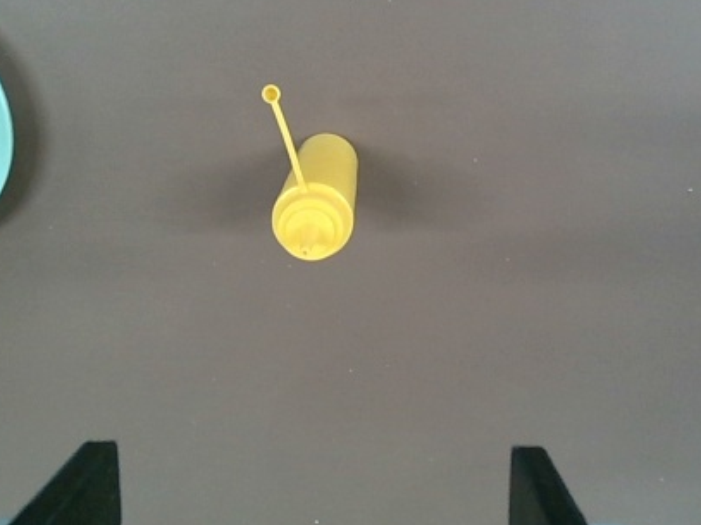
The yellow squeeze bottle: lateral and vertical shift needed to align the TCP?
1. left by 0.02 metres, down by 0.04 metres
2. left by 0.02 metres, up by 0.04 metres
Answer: 2
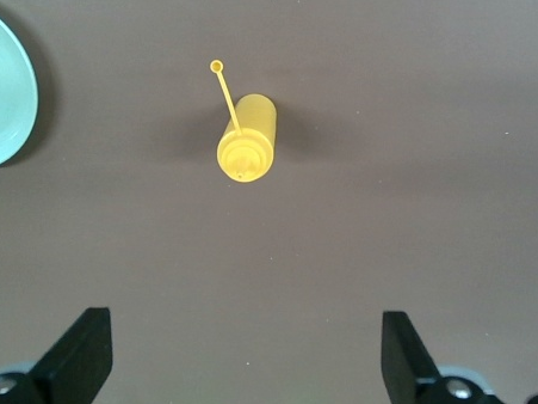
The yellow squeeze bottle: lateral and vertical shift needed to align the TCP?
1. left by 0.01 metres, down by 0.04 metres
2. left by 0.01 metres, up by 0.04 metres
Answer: 2
